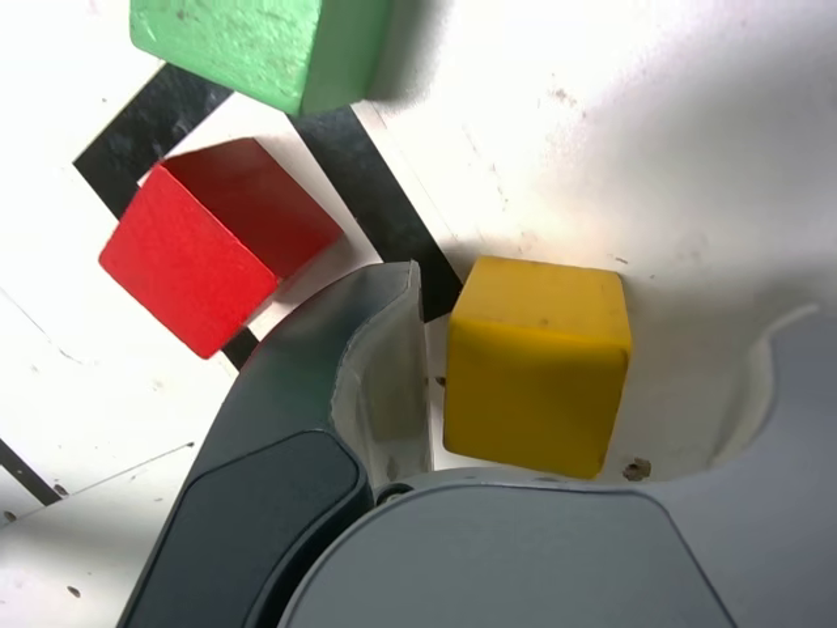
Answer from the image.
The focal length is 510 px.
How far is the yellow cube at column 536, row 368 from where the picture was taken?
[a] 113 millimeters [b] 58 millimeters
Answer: a
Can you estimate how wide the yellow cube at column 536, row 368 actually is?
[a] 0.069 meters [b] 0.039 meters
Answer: b
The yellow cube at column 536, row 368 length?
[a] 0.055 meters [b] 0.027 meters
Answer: a
